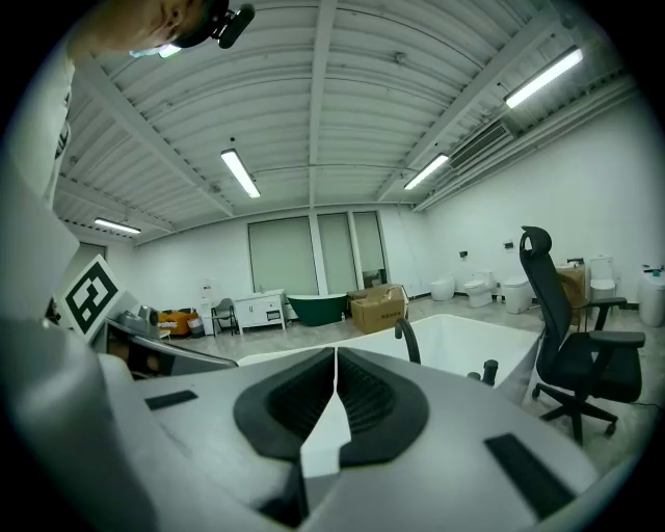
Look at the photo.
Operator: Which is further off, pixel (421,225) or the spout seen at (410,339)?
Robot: pixel (421,225)
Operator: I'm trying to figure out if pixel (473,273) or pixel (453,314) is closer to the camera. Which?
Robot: pixel (453,314)
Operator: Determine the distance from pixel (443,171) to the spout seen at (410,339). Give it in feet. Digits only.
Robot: 13.7
